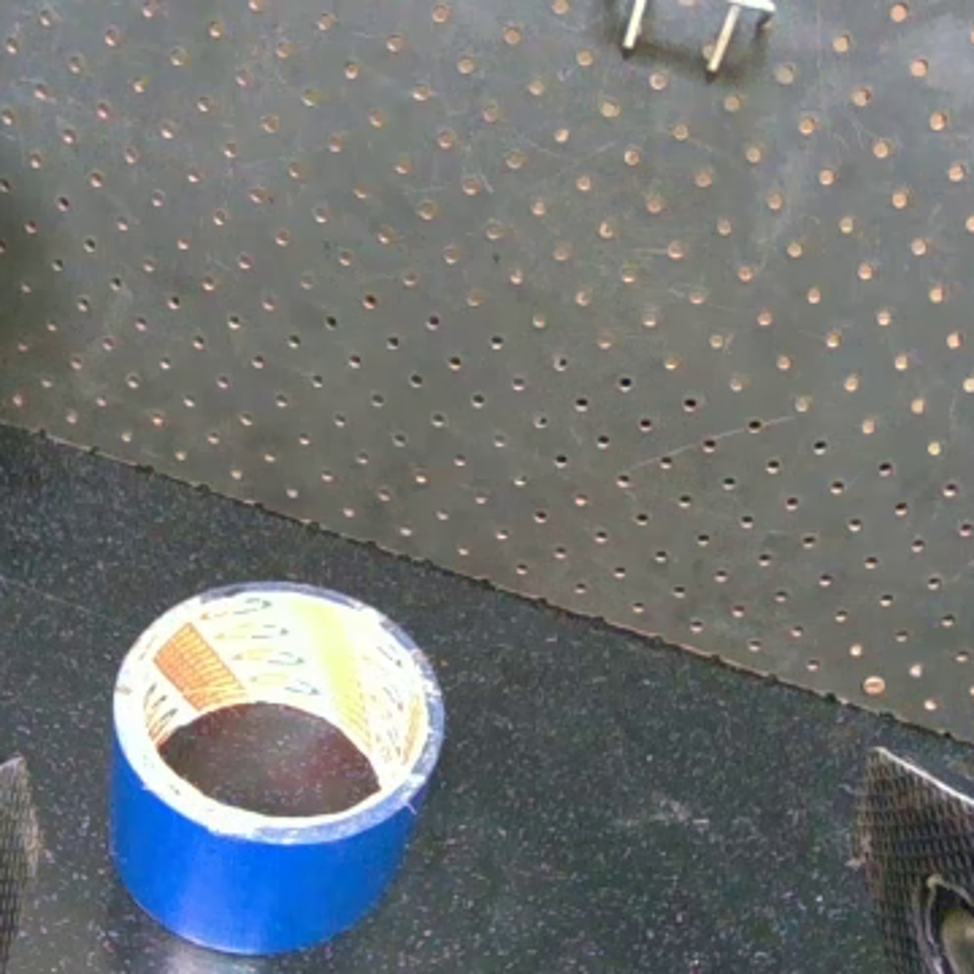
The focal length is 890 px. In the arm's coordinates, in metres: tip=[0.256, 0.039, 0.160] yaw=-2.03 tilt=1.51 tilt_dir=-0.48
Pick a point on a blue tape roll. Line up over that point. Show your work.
Blue tape roll: pixel (280, 758)
Where the gripper would land: below the image
Offset right in the image ≈ -0.018 m
Offset up in the image ≈ 0.127 m
Image right, in the arm's axes = (cos(yaw), sin(yaw)) = (cos(-2.03), sin(-2.03)) = (-0.443, -0.896)
Image up, in the arm's axes = (-sin(yaw), cos(yaw)) = (0.896, -0.443)
Move = offset right * image right + offset up * image up = -0.018 * (-0.443, -0.896) + 0.127 * (0.896, -0.443) = (0.122, -0.040) m
Target = tip + move = (0.256, 0.039) + (0.122, -0.040) = (0.378, -0.001) m
Distance to move = sqrt(0.122^2 + (-0.040)^2) = 0.128 m
Lined up before moving (within 0.02 m)? 0.128 >= 0.02, so no
